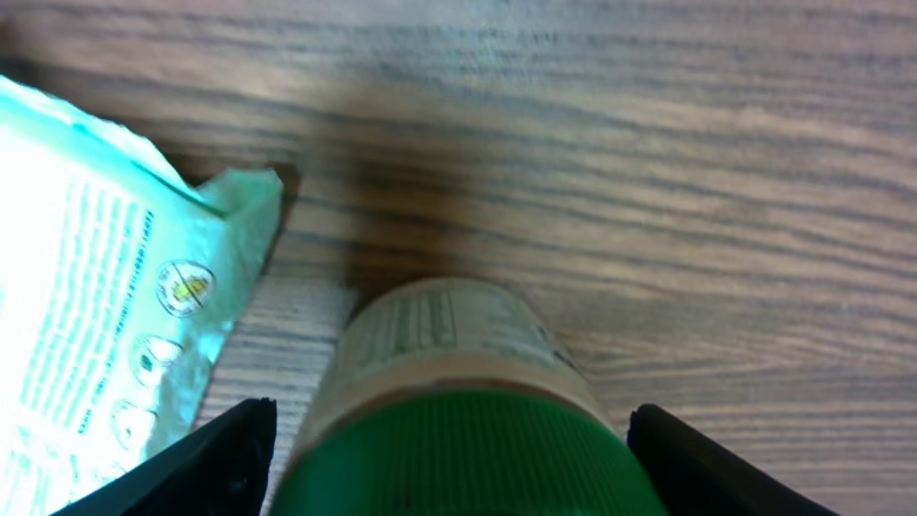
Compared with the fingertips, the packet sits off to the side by 6.7cm left.
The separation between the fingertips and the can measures 3.4cm.
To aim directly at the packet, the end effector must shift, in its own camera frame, up.
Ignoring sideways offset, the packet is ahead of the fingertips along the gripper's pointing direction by 1.5cm.
